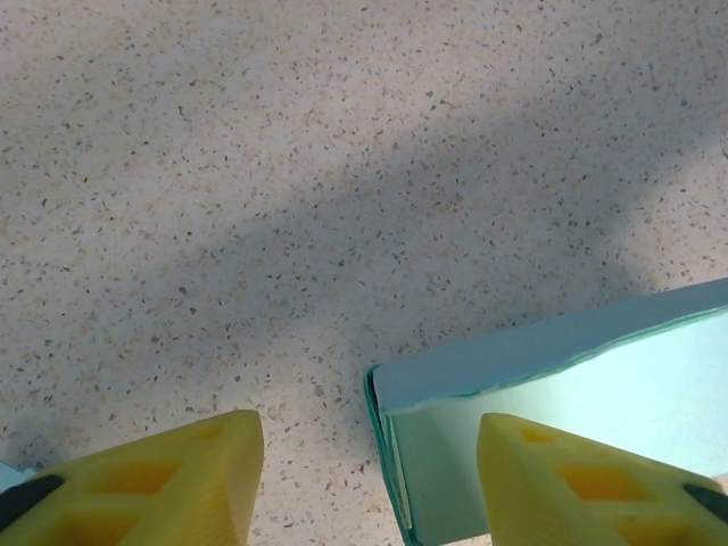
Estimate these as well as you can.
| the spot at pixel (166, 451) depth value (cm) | 7.2 |
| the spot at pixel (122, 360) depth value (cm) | 21.1 |
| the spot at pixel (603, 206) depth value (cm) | 23.2 |
